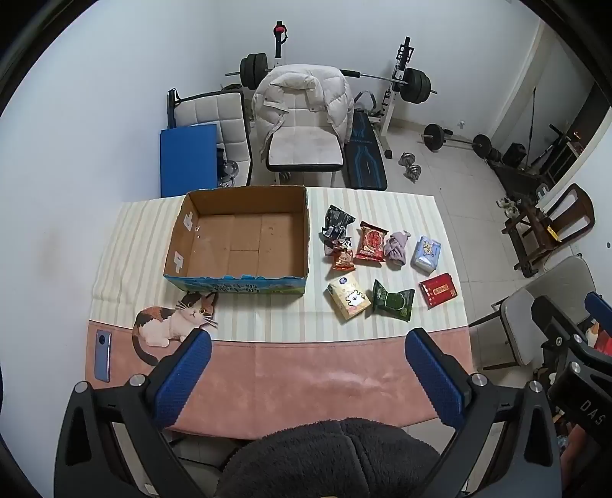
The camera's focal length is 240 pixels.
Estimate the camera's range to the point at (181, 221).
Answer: 54cm
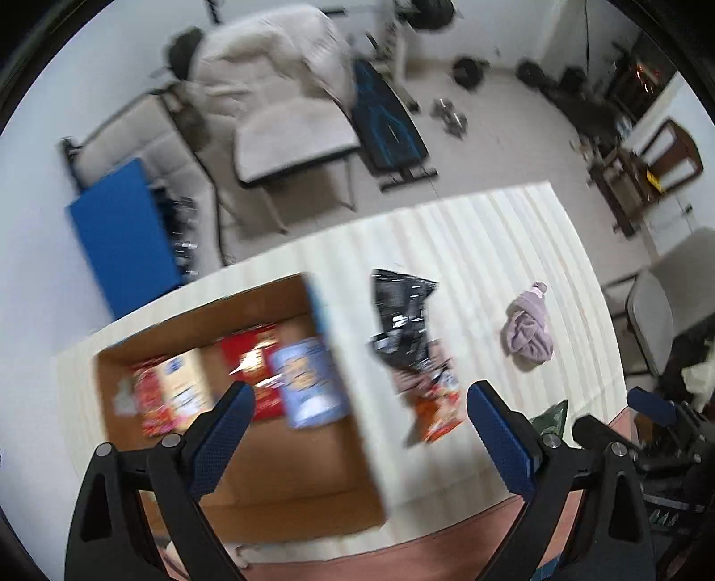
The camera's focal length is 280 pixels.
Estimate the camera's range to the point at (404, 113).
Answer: 113cm
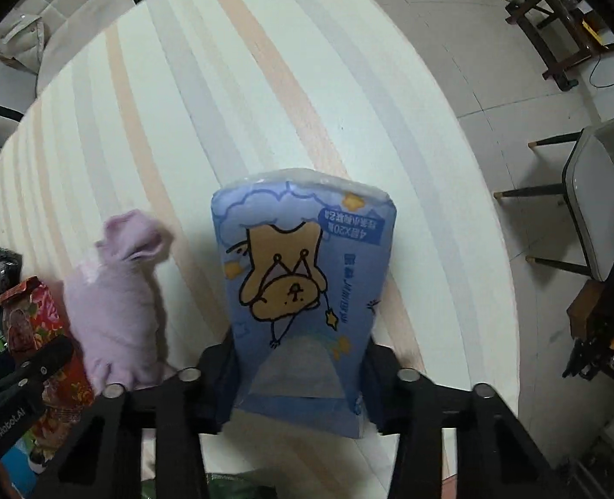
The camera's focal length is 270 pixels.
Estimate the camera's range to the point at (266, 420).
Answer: 14cm
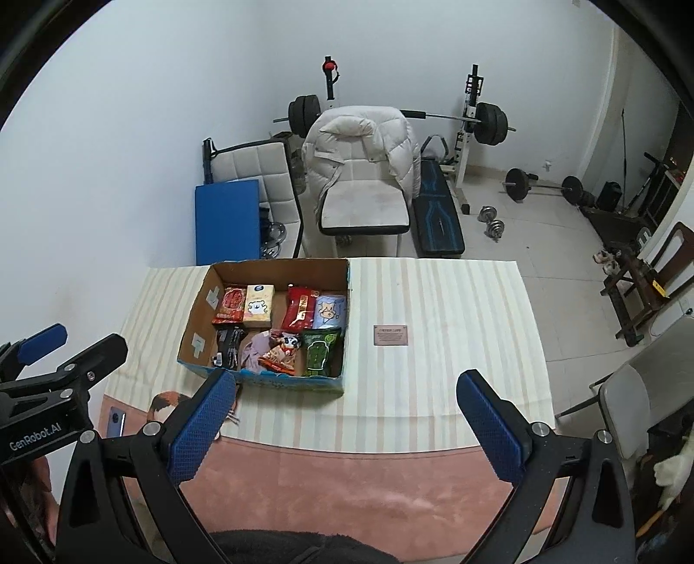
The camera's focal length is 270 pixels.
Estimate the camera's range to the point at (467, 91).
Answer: 125cm
